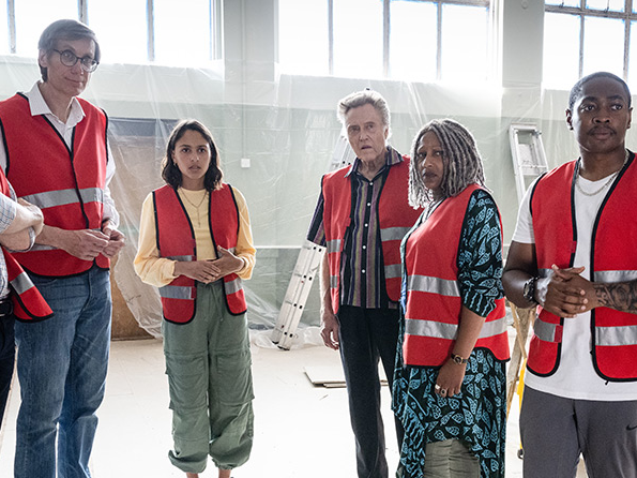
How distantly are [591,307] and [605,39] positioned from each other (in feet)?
22.0

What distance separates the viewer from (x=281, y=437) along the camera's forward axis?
2.99 metres

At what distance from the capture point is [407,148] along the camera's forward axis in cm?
575

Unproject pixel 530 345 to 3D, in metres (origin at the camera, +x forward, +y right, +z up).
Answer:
(1.52, 0.55, -0.28)

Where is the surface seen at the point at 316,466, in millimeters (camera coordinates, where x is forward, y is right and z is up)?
(2644, -13, -1064)

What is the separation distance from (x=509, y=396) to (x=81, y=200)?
7.28 ft

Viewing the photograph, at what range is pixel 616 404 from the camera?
1.37 metres

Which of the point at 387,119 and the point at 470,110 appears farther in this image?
the point at 470,110

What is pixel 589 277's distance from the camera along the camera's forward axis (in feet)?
4.59

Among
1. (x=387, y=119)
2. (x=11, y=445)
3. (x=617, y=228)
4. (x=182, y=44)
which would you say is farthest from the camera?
(x=182, y=44)

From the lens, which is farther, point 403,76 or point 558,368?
point 403,76

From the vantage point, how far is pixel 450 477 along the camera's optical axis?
5.05 feet

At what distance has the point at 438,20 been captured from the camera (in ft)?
20.6

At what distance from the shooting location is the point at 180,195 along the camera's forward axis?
211 cm

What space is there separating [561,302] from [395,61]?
5157 mm

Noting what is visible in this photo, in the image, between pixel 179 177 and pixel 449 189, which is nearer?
pixel 449 189

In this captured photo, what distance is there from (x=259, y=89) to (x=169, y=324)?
12.0 feet

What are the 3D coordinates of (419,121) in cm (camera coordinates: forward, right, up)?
(587, 102, 120)

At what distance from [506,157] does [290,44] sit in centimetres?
254

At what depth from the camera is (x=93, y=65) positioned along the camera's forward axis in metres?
1.66

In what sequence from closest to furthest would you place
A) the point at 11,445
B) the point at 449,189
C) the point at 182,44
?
the point at 449,189 → the point at 11,445 → the point at 182,44

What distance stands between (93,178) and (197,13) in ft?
13.9

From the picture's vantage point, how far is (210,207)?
6.99ft
